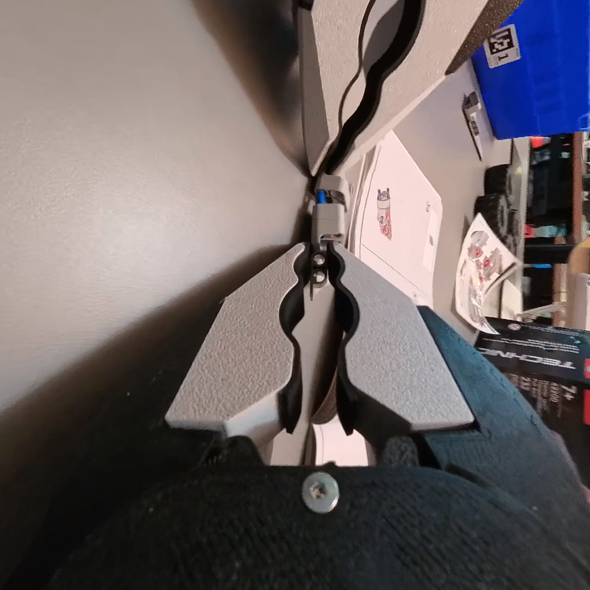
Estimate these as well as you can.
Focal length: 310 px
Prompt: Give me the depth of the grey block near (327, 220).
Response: Approximately 14.1 centimetres

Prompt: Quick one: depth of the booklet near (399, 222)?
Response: Approximately 21.9 centimetres

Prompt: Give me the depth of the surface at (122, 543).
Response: Approximately 4.9 centimetres

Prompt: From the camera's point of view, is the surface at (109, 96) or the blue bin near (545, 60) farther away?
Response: The blue bin near (545, 60)

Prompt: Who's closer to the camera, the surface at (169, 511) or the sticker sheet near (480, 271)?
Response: The surface at (169, 511)

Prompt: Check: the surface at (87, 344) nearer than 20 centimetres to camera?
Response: Yes

